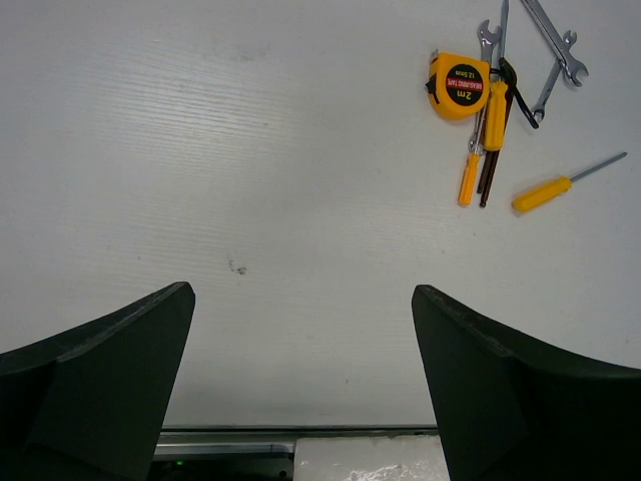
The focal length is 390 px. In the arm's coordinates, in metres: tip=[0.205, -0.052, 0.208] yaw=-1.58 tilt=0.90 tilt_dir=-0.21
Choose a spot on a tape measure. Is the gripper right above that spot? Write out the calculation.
Tape measure: at (457, 85)
Going straight down, the gripper lands at: (255, 265)
Error right in the image ≈ 0.183 m
Error up in the image ≈ 0.167 m
Image right, in the arm's axes = (cos(yaw), sin(yaw)) = (cos(-1.58), sin(-1.58)) = (-0.009, -1.000)
Image up, in the arm's axes = (-sin(yaw), cos(yaw)) = (1.000, -0.009)
Move = error right · image right + error up · image up = 0.183 · (-0.009, -1.000) + 0.167 · (1.000, -0.009) = (0.165, -0.185) m
New position = tip + move = (0.205, -0.052) + (0.165, -0.185) = (0.370, -0.237) m
Distance to move = √(0.165² + (-0.185)²) = 0.248 m
Lined up (within 0.02 m)? 0.248 ≥ 0.02, so no
